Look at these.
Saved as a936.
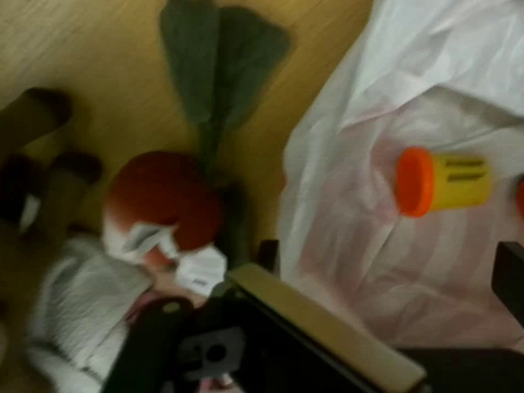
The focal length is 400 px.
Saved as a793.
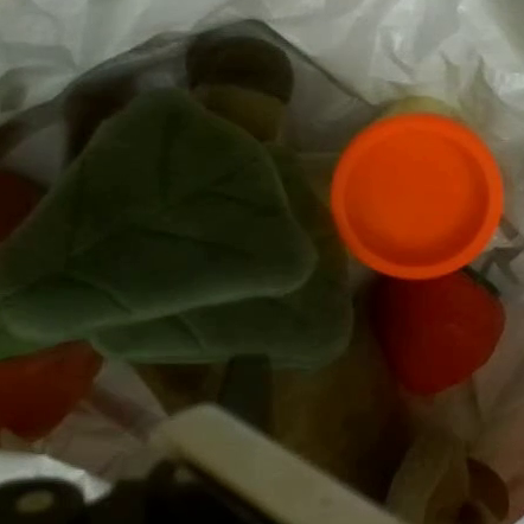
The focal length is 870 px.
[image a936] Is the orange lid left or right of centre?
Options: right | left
right

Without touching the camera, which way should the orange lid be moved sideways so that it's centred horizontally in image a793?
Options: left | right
left

